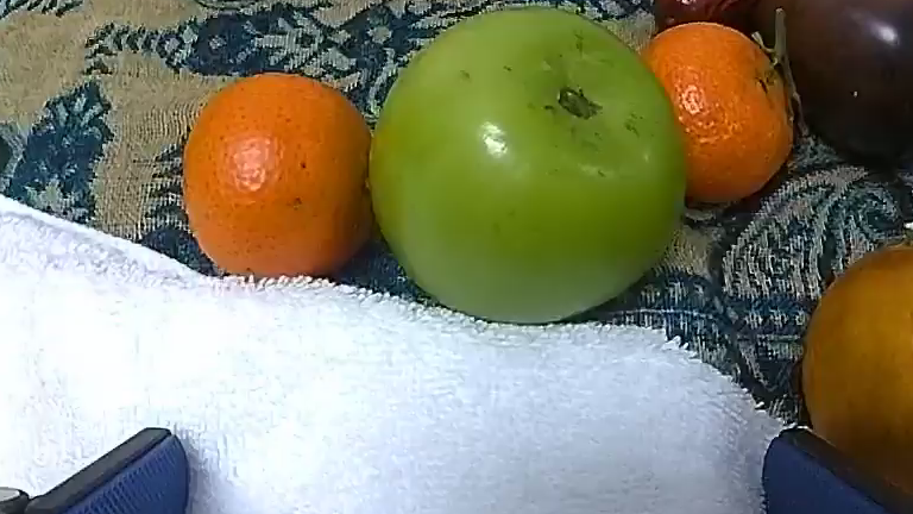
<question>If the hand sits mid-frame, which side of it, left or right, has more room to spare because of the white towel at (7, 336)?</question>
<answer>Right.</answer>
<question>Which way should the white towel at (7, 336) slide to get farther from the centre of the photo, left or right?</question>
<answer>Left.</answer>
